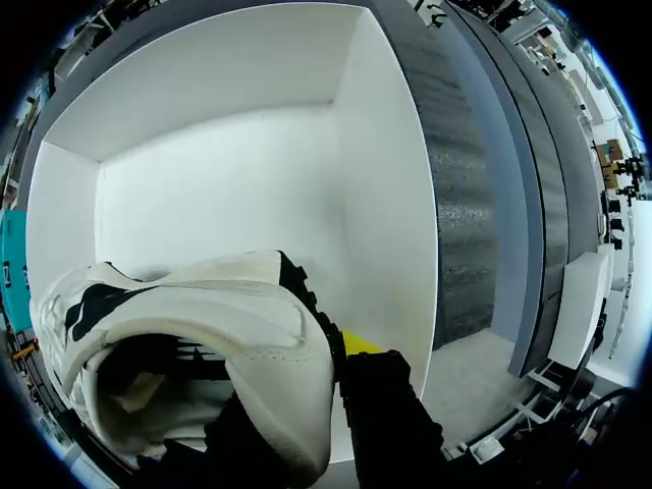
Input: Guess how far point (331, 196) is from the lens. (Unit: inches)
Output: Close to 8.6 inches.
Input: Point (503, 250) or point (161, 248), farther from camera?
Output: I think point (503, 250).
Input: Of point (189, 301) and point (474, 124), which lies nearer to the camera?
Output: Should be point (189, 301).
